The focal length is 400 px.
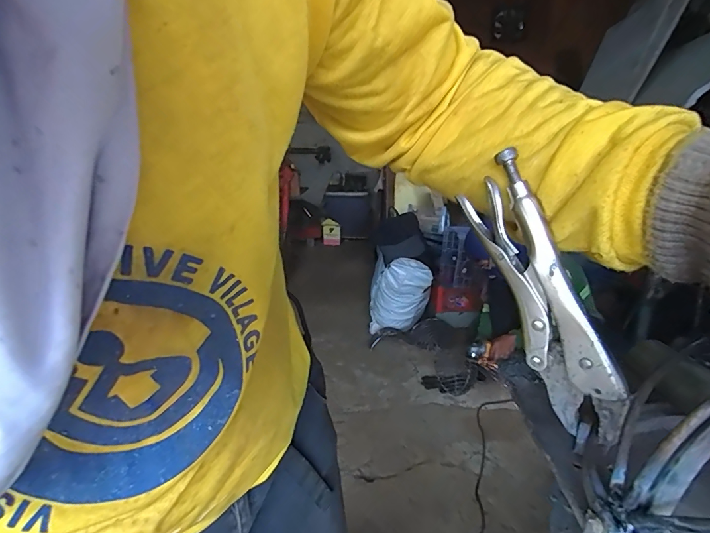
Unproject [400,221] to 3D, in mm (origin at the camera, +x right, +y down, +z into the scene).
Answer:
(296, -292, 2635)

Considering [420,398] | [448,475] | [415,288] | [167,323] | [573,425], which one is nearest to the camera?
[167,323]

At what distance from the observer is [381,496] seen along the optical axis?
1.272 meters

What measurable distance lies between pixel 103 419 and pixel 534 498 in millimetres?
1378

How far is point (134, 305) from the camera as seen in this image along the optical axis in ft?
0.589

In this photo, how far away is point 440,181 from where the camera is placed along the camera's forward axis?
30.3 cm

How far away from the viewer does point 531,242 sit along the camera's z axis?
24.4 cm

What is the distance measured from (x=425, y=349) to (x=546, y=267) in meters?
1.985

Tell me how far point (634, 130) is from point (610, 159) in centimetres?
1.8

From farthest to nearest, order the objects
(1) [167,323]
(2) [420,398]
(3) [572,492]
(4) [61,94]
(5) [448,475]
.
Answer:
(2) [420,398], (5) [448,475], (3) [572,492], (1) [167,323], (4) [61,94]

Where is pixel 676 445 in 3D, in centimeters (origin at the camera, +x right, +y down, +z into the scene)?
(13.7, 7.6, 17.1)

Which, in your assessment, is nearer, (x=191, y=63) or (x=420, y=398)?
(x=191, y=63)

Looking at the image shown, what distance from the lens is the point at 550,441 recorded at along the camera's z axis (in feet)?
0.852

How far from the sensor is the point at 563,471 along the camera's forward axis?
0.772 feet

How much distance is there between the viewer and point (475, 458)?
1.391 meters

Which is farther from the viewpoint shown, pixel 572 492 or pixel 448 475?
pixel 448 475

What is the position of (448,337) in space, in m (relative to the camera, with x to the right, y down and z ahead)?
(0.509, 0.386, 2.208)

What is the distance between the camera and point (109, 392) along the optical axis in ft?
0.662

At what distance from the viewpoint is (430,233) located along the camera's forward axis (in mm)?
2773

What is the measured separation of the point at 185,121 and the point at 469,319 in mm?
2333

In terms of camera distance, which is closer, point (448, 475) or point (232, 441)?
point (232, 441)

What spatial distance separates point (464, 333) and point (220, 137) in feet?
7.525

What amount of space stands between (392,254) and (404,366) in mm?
736
